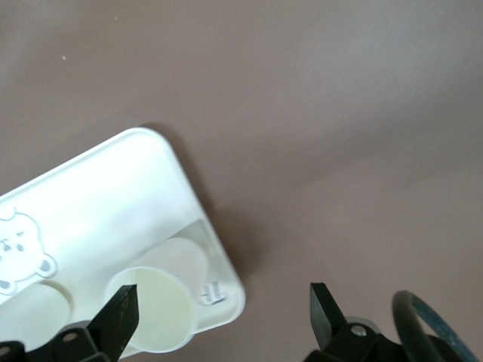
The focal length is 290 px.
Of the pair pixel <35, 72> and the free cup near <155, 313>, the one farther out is pixel <35, 72>.
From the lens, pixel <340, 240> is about 280 millimeters away.
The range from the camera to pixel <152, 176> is 283 millimeters.
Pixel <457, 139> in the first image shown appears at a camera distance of 249 millimeters.
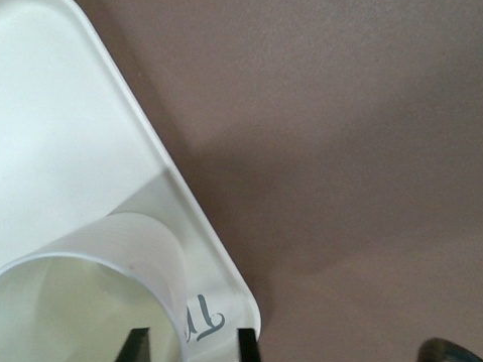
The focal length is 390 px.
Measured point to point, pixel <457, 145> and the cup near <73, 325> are 204 millimeters apart.
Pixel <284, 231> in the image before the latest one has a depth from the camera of 285 millimeters.
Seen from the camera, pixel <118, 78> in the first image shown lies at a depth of 271 millimeters.
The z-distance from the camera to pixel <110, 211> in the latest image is 197 millimeters.
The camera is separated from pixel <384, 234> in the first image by 274 millimeters.
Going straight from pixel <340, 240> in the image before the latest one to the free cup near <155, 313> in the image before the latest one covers 176 millimeters.
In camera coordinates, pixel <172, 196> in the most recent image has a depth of 195 millimeters.
